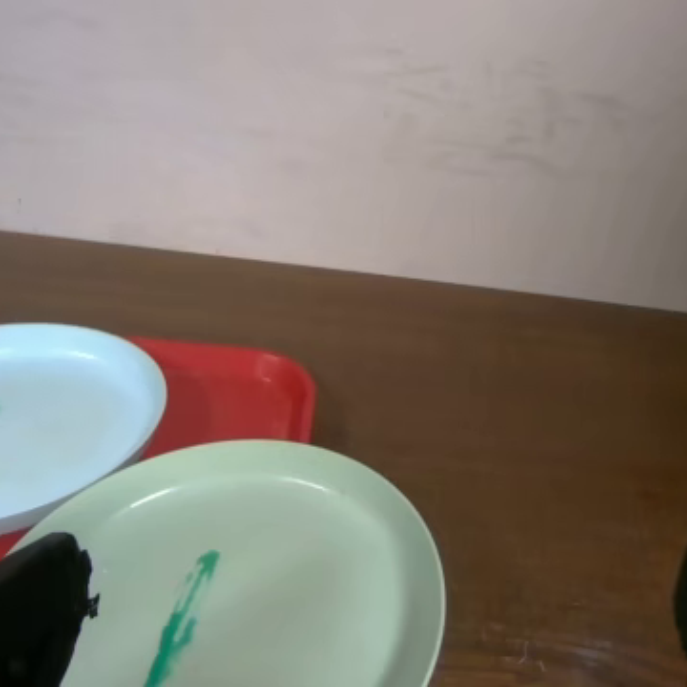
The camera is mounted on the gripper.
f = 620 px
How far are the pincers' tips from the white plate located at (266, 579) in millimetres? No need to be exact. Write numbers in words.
Two hundred three millimetres.

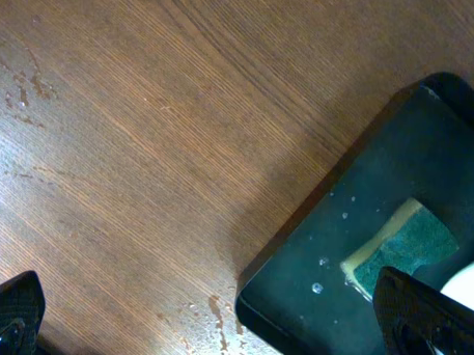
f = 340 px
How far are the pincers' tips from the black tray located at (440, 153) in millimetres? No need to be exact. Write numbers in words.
Three hundred nine millimetres.

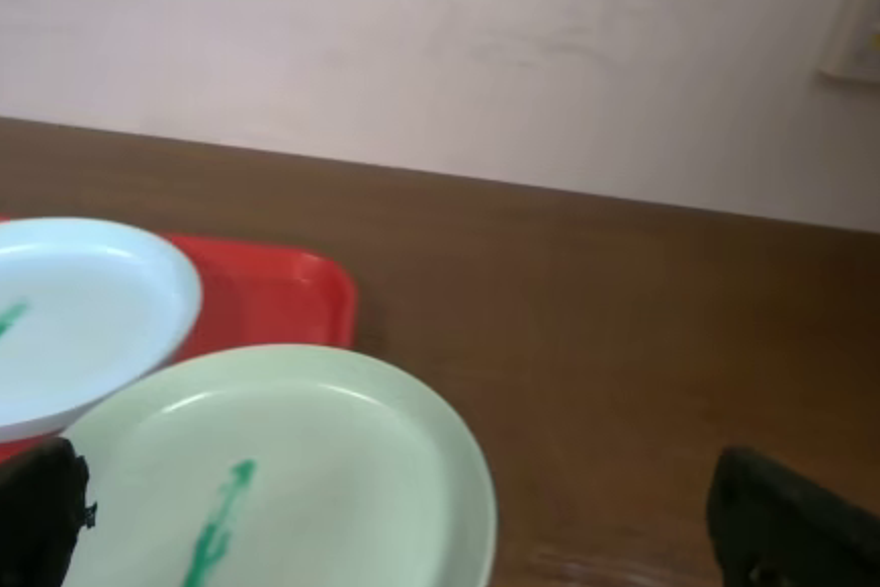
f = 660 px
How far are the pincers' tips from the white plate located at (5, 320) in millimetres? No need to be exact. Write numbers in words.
Three hundred forty-seven millimetres.

